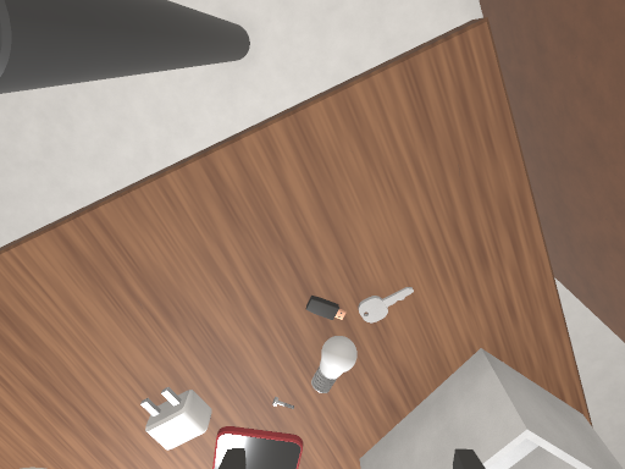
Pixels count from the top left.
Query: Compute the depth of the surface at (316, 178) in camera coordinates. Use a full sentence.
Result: The surface at (316, 178) appears at a camera distance of 27.8 cm.
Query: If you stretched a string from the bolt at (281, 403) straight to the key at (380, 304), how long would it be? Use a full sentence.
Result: Measured point to point, the bolt at (281, 403) and the key at (380, 304) are 12.5 cm apart.
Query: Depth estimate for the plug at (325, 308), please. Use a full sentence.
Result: From the viewpoint of this photo, the plug at (325, 308) is 31.2 cm away.
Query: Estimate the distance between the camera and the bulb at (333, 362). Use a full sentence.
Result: The camera is separated from the bulb at (333, 362) by 30.7 cm.
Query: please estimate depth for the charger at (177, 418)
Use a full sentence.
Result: The estimated depth of the charger at (177, 418) from the camera is 33.1 cm.
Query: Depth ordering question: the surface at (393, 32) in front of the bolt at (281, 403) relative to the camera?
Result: No.
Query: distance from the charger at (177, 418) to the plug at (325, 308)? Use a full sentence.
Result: The charger at (177, 418) and the plug at (325, 308) are 14.9 cm apart.
